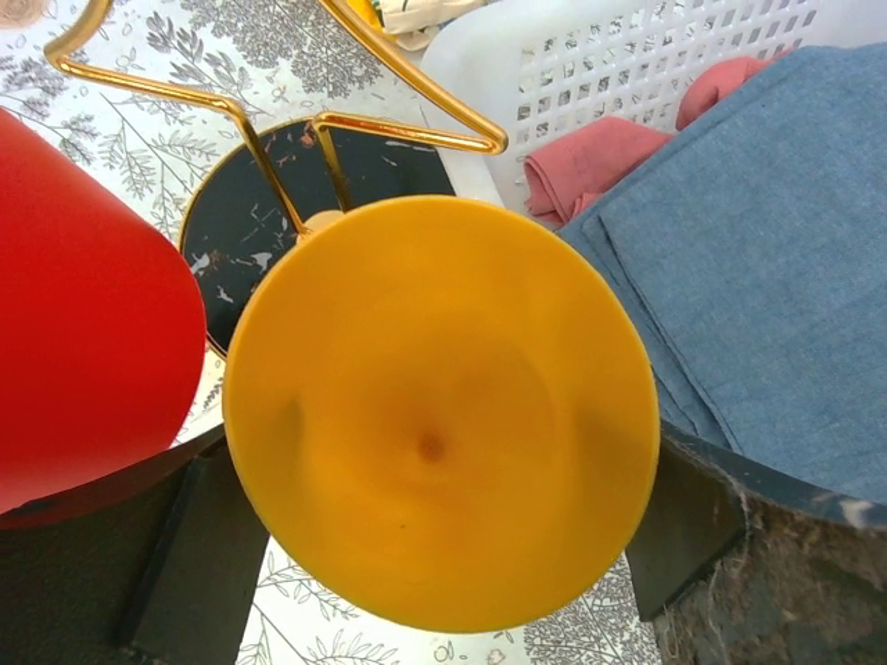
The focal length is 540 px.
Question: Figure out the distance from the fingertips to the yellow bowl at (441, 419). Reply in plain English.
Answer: The distance from the fingertips to the yellow bowl at (441, 419) is 2.3 cm.

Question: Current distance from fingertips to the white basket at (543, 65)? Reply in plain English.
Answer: The white basket sits 16.0 cm from the gripper's fingertips.

